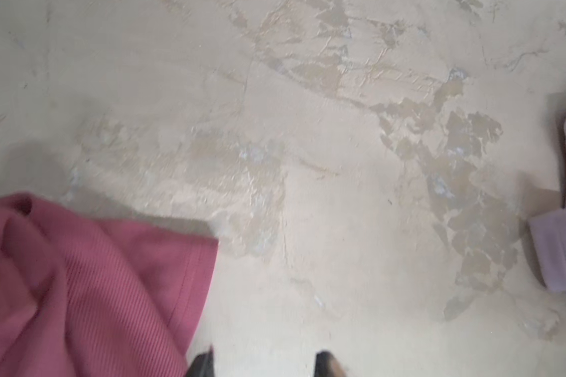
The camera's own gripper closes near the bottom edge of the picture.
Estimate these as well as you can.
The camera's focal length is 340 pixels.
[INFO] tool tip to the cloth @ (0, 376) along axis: 2.6 cm
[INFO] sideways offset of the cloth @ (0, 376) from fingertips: Left 10.2 cm
